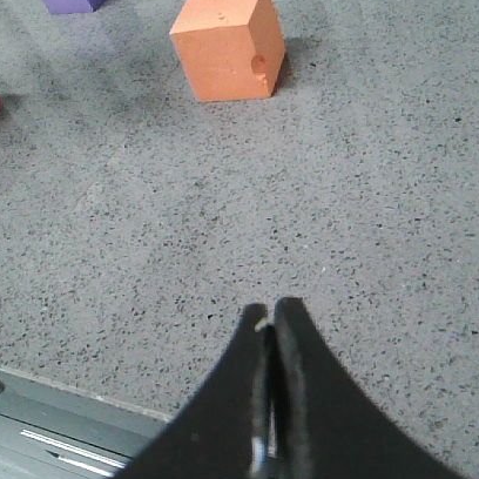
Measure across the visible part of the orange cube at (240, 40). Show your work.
Actual span ≈ 8.2 cm
Endpoints: (178, 51), (282, 34)
Span in the image = √((282 - 178)² + (51 - 34)²) = 105 px
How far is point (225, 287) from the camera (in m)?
0.316
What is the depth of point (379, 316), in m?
0.280
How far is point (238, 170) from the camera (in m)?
0.378
